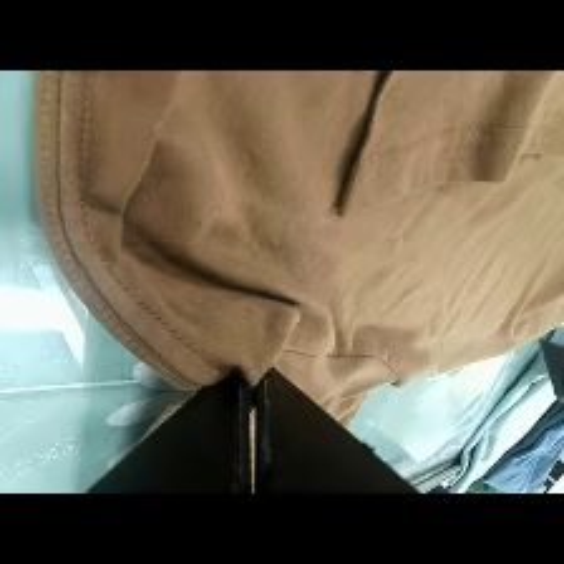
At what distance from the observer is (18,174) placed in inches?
5.11

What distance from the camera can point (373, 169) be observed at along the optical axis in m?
0.217

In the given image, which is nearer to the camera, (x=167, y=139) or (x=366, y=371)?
(x=167, y=139)

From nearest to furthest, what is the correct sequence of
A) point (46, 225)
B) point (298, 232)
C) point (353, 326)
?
1. point (46, 225)
2. point (298, 232)
3. point (353, 326)

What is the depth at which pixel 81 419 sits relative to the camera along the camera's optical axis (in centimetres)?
19.6

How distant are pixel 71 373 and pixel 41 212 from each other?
60 mm

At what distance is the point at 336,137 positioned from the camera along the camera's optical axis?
0.195m

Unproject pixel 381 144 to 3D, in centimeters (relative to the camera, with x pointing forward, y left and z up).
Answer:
(21.1, -4.1, 5.1)

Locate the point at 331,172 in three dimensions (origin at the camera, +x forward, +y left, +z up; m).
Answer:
(0.204, -0.023, 0.040)

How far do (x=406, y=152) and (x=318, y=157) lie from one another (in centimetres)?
4.8

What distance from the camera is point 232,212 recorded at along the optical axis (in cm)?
17.7

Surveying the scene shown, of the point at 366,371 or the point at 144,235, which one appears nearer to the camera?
the point at 144,235

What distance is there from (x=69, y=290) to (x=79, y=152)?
0.042 m

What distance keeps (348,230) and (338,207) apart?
19mm

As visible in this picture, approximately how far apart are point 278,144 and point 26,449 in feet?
0.395

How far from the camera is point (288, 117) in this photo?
0.562 feet

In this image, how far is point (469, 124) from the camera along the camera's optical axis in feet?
0.811

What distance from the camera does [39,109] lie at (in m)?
0.123

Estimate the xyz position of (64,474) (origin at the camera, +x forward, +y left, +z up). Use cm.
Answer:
(20.8, 6.8, -6.3)

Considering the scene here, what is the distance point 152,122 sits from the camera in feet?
0.454

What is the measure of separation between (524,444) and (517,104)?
77.6 centimetres

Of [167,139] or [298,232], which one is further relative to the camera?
[298,232]

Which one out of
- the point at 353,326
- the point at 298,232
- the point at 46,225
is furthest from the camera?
the point at 353,326
